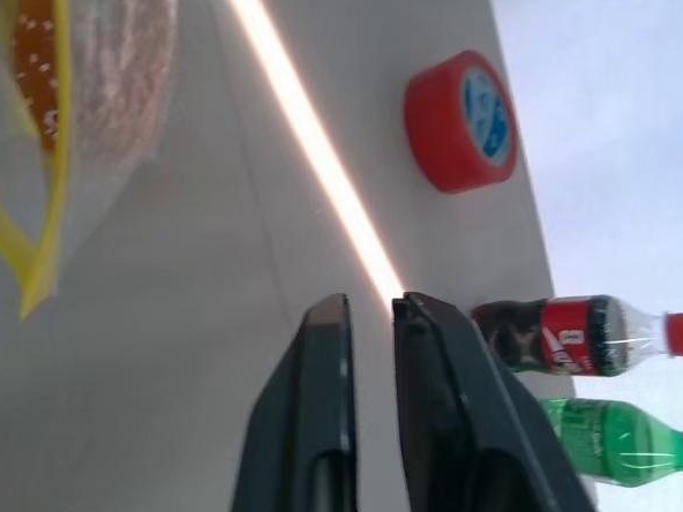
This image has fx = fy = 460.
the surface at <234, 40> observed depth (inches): 11
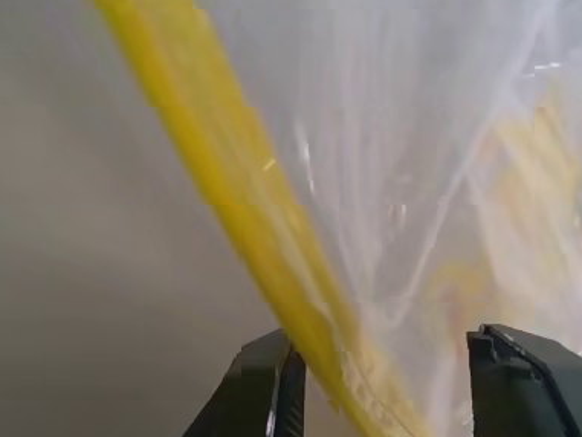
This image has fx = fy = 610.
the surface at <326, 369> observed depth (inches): 3
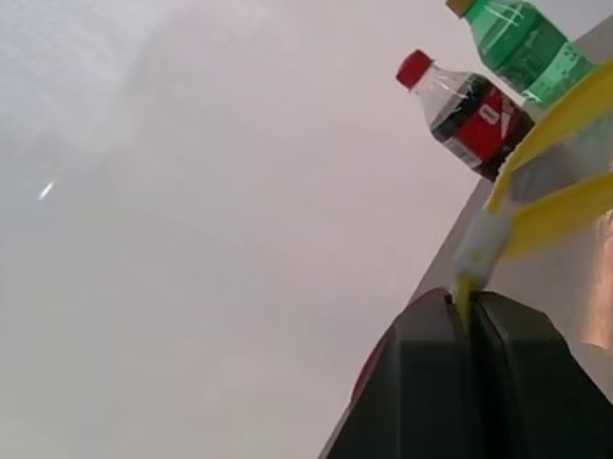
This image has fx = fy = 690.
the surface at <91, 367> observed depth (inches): 35
